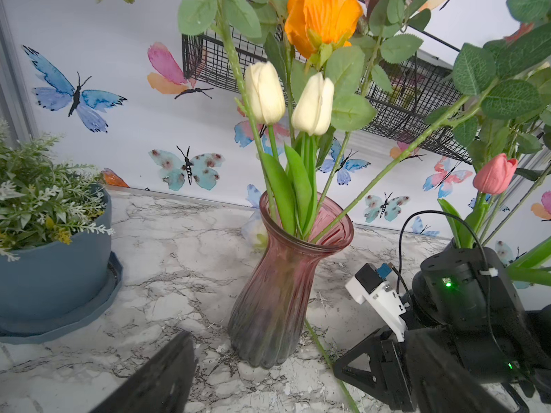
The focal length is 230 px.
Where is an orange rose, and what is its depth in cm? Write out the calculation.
Location: (319, 20)
Opposite edges: (284, 29), (355, 29)
Span in the image = 355 − 284 = 71 px
Actual span ≈ 7.0 cm
Distance from the camera = focal length × actual span ÷ span in the image = 230 × 7.0 ÷ 71 = 22.7 cm
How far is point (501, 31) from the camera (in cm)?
49.3
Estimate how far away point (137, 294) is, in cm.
33.5
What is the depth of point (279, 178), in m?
0.210
